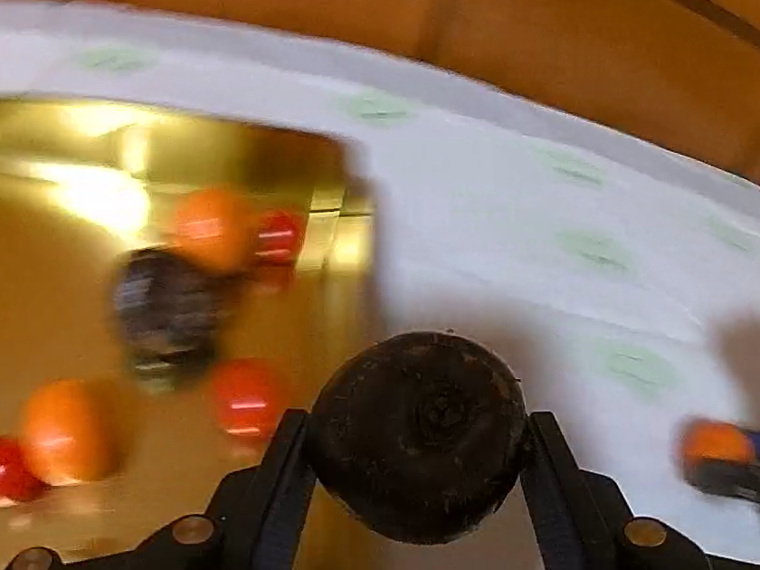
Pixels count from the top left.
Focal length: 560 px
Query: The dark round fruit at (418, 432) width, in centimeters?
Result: 4.1
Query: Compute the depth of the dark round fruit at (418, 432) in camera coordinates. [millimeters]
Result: 104
